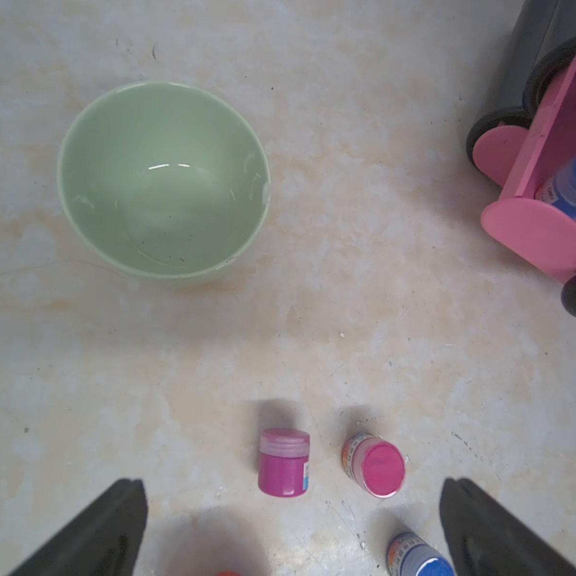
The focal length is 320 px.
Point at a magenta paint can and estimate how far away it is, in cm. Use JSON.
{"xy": [283, 442], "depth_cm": 20.1}
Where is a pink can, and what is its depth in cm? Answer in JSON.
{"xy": [373, 459], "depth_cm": 20.9}
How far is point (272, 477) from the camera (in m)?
0.198
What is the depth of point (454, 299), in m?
0.280
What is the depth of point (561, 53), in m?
0.213
